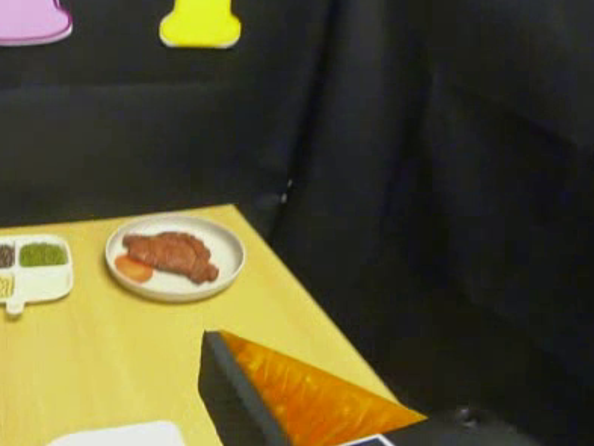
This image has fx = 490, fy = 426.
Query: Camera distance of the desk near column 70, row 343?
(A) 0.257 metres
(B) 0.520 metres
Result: (B)
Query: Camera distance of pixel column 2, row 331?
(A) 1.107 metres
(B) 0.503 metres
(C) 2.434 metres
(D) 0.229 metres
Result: (B)
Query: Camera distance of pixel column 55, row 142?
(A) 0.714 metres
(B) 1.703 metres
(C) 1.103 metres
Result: (A)
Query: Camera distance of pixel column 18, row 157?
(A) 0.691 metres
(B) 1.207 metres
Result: (A)
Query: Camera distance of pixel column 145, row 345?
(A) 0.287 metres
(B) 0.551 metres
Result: (B)
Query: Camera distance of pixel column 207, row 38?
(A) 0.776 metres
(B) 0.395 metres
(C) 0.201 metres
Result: (A)
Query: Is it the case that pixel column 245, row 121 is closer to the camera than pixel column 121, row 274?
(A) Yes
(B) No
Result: (B)
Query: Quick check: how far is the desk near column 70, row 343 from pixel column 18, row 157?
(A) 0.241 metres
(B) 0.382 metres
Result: (B)
